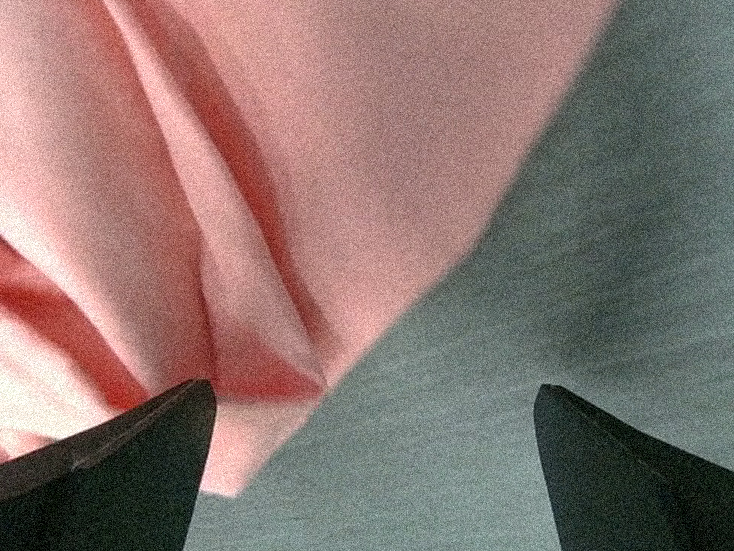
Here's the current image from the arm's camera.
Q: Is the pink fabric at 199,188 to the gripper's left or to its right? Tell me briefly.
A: Left, no doubt.
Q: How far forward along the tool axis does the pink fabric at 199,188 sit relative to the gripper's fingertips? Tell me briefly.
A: Approx. 42 millimetres.
